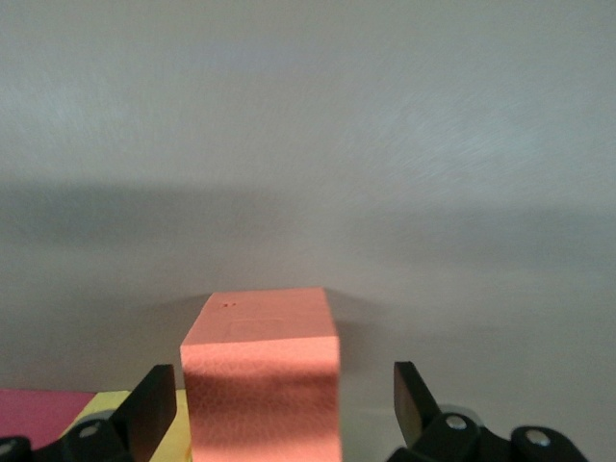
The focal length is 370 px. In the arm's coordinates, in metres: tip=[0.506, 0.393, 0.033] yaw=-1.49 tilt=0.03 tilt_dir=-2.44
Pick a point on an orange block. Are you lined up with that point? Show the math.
Orange block: pixel (262, 376)
Spot straight below the gripper: (285, 368)
Error right in the picture ≈ -0.007 m
Error up in the picture ≈ 0.011 m, after correcting for the viewing angle (in raw pixels, the point is below the landing spot)
Picture right, in the arm's axes = (cos(yaw), sin(yaw)) = (cos(-1.49), sin(-1.49)) = (0.081, -0.997)
Picture up, in the arm's axes = (-sin(yaw), cos(yaw)) = (0.997, 0.081)
Move = error right * picture right + error up * picture up = -0.007 * (0.081, -0.997) + 0.011 * (0.997, 0.081) = (0.010, 0.008) m
New position = tip + move = (0.506, 0.393) + (0.010, 0.008) = (0.516, 0.401) m
Length of the move = sqrt(0.010^2 + 0.008^2) = 0.013 m
Lined up (within 0.02 m)? 0.013 < 0.02, so yes
